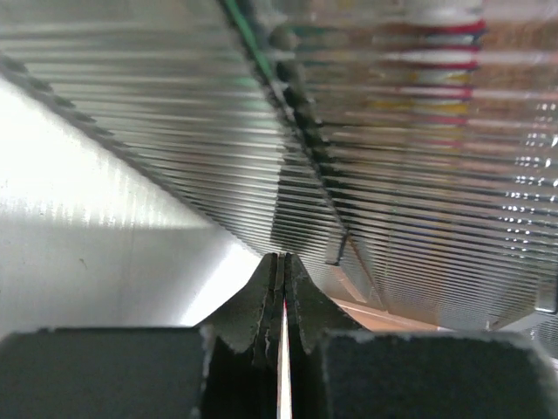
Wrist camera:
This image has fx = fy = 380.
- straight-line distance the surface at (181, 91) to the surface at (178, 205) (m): 0.066
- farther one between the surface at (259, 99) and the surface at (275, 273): surface at (275, 273)
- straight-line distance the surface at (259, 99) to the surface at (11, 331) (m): 0.071
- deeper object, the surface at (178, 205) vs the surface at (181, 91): surface at (178, 205)
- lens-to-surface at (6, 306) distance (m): 0.078
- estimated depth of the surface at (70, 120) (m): 0.084
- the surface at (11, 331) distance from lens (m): 0.079
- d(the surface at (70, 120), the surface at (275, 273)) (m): 0.067
